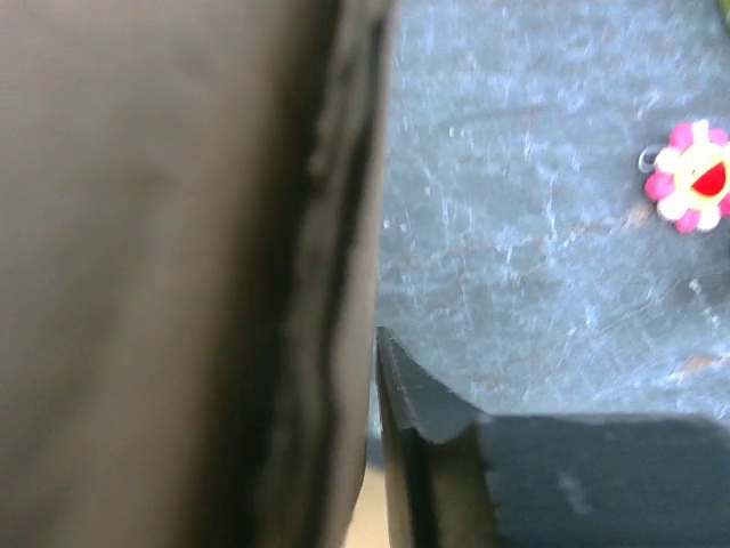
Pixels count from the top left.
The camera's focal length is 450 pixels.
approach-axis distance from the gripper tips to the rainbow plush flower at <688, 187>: 5.5 in
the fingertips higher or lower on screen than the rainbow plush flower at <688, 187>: lower
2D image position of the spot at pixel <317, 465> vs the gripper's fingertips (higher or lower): lower
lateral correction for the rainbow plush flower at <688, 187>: right
